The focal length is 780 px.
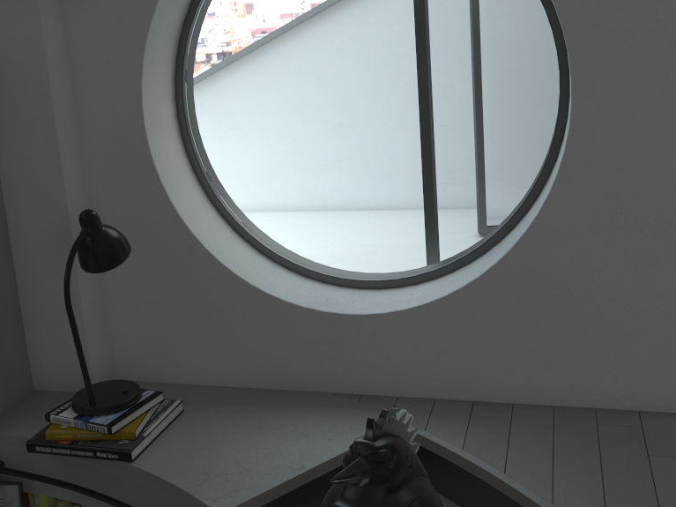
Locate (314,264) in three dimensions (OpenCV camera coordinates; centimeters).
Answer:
(-63, 29, 2046)

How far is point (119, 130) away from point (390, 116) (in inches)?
802

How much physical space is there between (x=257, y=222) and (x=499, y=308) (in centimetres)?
2050

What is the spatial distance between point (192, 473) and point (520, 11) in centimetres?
4807

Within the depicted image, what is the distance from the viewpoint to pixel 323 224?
74.6 feet

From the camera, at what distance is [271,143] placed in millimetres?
23058

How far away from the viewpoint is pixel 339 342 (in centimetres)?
280

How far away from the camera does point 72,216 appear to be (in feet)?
9.29

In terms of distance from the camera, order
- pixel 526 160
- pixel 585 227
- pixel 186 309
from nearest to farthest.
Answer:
pixel 585 227 < pixel 186 309 < pixel 526 160

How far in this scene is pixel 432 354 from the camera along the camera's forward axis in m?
2.72

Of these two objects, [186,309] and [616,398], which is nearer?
[616,398]

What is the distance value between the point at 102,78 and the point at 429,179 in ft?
58.9

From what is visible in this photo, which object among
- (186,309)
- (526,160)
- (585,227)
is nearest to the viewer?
(585,227)

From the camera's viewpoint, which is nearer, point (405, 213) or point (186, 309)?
point (186, 309)

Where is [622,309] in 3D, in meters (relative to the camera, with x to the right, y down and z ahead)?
(0.90, 0.17, 2.51)

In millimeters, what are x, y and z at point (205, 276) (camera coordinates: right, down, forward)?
(-488, 84, 2876)

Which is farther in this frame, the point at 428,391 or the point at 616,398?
the point at 428,391

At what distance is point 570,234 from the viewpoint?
2.49 metres

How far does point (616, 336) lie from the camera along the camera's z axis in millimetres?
2536

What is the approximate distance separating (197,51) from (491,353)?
32.4 metres

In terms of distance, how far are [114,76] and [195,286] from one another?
2.68 ft

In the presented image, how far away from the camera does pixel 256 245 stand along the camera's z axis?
308 centimetres

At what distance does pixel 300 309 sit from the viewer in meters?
2.81
